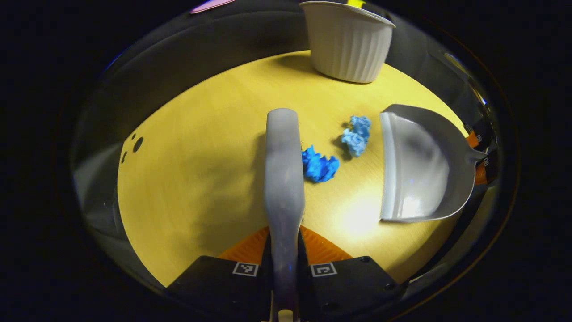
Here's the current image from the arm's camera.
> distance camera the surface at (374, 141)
18.2 centimeters.
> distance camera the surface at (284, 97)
22.9 centimeters.
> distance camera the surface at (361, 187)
15.9 centimeters.
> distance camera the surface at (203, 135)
20.6 centimeters.
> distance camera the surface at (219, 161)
18.5 centimeters.
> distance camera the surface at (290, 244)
10.0 centimeters.
